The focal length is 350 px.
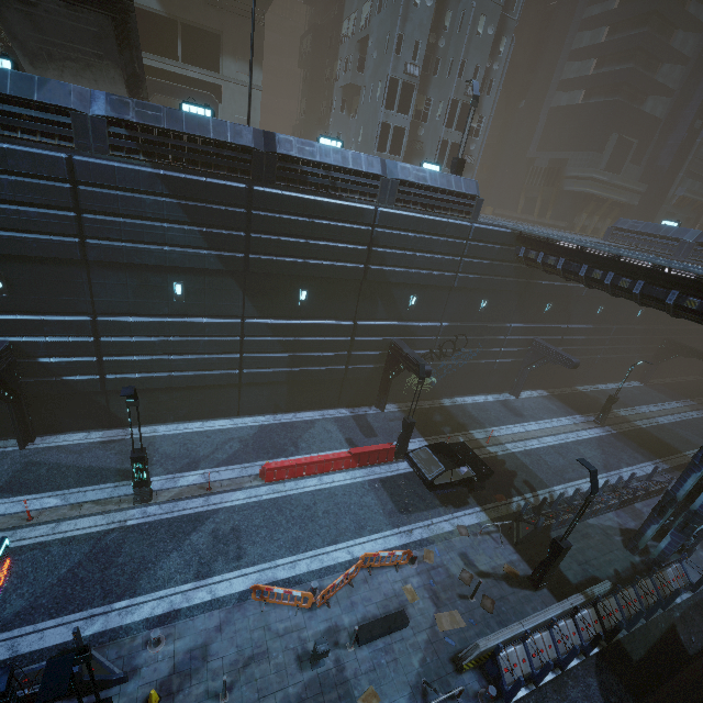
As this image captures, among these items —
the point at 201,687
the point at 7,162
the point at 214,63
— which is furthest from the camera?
the point at 214,63

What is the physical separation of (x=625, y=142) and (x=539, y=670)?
166ft

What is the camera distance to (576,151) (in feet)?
135

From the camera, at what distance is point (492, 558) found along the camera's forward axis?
14.5m

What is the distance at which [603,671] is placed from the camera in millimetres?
12070

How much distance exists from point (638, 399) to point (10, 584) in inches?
1651

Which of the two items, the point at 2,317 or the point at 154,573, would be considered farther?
the point at 2,317

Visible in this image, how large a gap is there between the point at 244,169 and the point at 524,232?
53.6 ft

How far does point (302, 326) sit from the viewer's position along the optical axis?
18422 mm

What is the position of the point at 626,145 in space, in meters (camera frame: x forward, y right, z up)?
(39.81, 31.17, 23.33)

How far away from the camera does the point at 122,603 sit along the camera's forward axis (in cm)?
1087

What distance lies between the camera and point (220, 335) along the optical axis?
17062 mm

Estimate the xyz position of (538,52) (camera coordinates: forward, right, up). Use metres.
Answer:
(42.03, 22.39, 35.79)

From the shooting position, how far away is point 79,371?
15352 millimetres

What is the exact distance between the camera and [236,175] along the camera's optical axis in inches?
573

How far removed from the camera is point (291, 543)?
13602 millimetres

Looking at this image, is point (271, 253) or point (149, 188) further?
point (271, 253)

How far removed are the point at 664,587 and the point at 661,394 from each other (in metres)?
26.2

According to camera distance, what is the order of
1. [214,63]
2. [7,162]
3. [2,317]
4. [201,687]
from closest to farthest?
1. [201,687]
2. [7,162]
3. [2,317]
4. [214,63]

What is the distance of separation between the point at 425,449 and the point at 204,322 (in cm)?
1219

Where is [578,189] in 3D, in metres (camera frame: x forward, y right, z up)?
(40.12, 25.89, 18.50)

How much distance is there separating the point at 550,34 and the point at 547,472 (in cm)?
4946

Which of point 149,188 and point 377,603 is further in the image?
point 149,188
